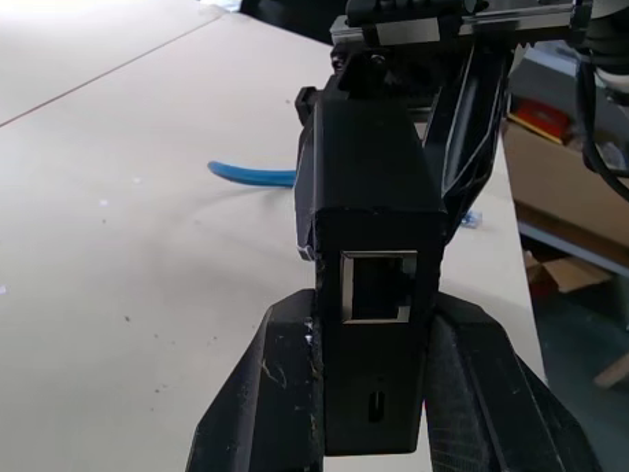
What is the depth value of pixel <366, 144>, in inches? 3.9
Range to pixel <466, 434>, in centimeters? 6.7
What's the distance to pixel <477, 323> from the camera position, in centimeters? 8.1
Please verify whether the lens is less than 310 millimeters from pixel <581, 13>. yes
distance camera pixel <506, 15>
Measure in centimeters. 13.1
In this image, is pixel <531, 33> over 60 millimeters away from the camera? yes
